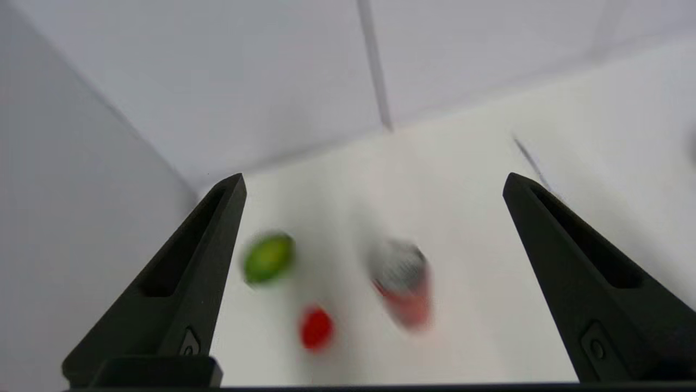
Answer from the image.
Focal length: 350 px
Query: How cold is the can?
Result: Can't tell from the photo.
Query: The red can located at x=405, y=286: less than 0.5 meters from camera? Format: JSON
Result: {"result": true}
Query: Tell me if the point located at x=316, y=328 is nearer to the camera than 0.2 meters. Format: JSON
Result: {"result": false}
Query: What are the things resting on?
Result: A plain white surface.
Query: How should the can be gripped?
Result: Grip it gently around its sides so it doesn't get dented.
